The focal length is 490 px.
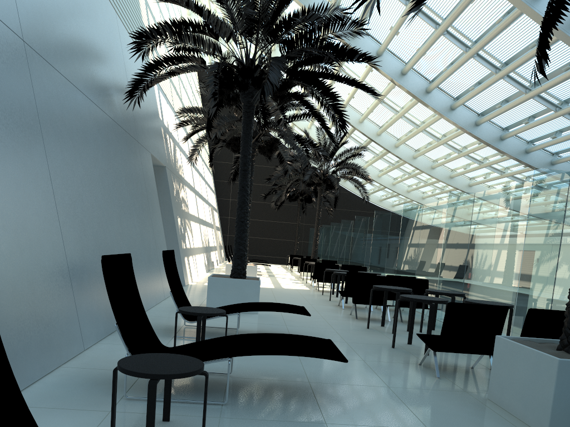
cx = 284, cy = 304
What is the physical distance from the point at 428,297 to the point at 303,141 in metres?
9.05

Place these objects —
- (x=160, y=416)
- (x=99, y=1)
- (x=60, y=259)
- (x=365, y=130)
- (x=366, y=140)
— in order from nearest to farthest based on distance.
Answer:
1. (x=160, y=416)
2. (x=60, y=259)
3. (x=99, y=1)
4. (x=365, y=130)
5. (x=366, y=140)

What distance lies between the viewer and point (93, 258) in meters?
6.16

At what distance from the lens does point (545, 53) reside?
5.83 m

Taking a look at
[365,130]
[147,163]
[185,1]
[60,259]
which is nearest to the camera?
[60,259]

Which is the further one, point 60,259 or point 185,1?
point 185,1

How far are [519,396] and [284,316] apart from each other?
17.9 ft

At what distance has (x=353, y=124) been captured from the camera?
21.2m

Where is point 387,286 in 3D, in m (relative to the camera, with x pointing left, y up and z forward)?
(-1.84, 0.31, 8.73)

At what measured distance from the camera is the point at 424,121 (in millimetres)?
18370

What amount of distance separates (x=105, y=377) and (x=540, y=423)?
3796mm

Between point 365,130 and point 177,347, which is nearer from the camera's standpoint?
point 177,347

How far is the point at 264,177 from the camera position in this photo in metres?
33.6

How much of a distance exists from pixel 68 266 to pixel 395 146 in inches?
743

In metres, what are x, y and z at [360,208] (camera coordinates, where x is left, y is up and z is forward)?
(-5.37, 6.72, 34.31)

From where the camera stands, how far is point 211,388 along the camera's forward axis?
4.43 m

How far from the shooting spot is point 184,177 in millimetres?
16947

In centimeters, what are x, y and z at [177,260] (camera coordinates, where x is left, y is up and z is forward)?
(298, 120, 1344)

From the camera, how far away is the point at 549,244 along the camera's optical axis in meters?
6.58

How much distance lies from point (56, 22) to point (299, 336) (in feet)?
16.5

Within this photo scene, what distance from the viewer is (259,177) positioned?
110ft

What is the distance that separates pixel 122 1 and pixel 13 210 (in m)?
8.60

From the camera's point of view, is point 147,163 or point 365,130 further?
point 365,130
